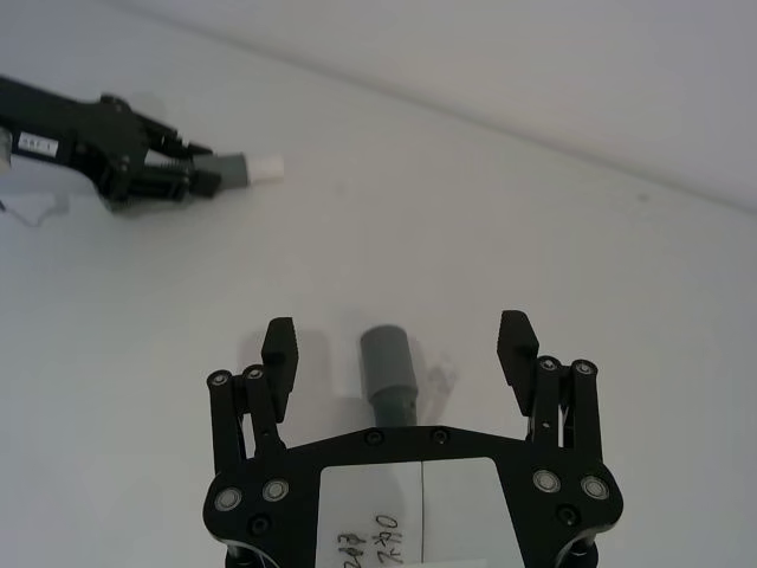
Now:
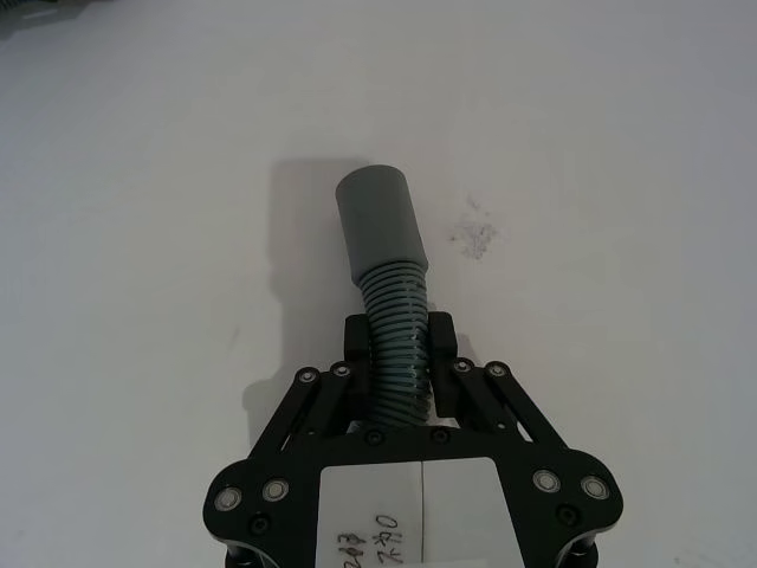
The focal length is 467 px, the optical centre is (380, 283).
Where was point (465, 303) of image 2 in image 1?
hidden
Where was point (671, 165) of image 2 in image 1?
hidden
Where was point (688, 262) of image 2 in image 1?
hidden
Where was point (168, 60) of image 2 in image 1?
[246, 274]
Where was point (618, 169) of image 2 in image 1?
hidden
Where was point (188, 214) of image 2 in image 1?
hidden
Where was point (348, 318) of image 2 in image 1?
hidden
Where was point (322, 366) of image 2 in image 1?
hidden
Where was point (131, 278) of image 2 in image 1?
[203, 420]
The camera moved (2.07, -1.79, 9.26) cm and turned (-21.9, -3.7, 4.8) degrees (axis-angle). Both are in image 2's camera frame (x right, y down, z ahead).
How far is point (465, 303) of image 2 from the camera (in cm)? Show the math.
Same point in image 1: hidden, so can't triangulate
Depth ≈ 18.9 cm
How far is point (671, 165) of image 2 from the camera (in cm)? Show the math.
Same point in image 1: hidden, so can't triangulate
Depth ≈ 21.1 cm
